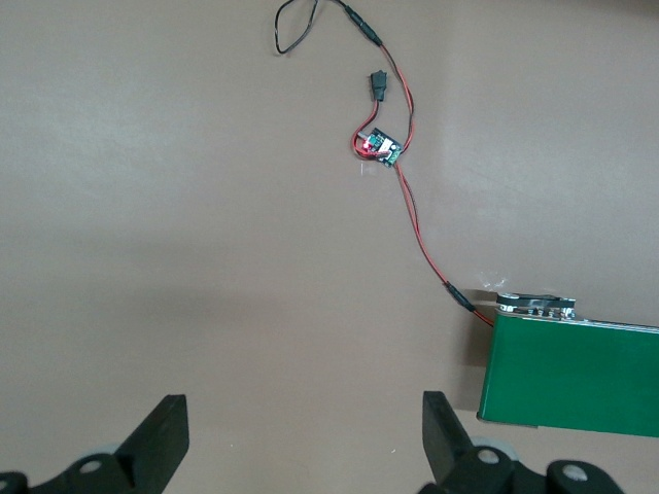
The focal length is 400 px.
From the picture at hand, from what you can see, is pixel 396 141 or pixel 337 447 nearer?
pixel 396 141

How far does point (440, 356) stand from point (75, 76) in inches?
25.76

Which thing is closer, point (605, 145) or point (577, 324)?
point (577, 324)

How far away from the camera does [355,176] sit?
566 mm

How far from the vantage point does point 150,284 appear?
580mm

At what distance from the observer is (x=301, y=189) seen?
0.567 m

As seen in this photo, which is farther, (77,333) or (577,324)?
(77,333)

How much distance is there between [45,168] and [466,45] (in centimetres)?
61.1

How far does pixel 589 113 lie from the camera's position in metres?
0.560

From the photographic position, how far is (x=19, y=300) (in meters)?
0.577

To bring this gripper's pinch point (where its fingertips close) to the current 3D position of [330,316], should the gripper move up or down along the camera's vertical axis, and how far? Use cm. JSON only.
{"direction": "down", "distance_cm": 3.4}

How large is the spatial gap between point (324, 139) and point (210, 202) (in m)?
0.185

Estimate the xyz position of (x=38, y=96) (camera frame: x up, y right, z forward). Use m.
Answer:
(0.214, -0.404, 0.543)

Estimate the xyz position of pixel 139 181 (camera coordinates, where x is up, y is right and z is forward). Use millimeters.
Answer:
(99, -273, 561)

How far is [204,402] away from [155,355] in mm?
102

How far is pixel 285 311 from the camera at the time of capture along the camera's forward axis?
1.933ft

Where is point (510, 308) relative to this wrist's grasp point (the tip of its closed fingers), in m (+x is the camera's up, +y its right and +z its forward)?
(-0.013, 0.247, 0.365)

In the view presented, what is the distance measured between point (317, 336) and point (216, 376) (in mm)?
165

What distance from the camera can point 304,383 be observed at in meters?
0.604

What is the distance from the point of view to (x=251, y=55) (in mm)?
542

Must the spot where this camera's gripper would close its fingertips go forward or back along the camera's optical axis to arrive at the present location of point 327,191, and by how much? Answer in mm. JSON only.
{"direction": "forward", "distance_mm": 404}

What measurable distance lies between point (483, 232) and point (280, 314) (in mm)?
320

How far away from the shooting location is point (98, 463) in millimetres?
103

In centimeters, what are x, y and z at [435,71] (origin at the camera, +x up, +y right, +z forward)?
(24.9, 14.2, 54.9)

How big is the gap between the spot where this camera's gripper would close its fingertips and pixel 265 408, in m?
0.487
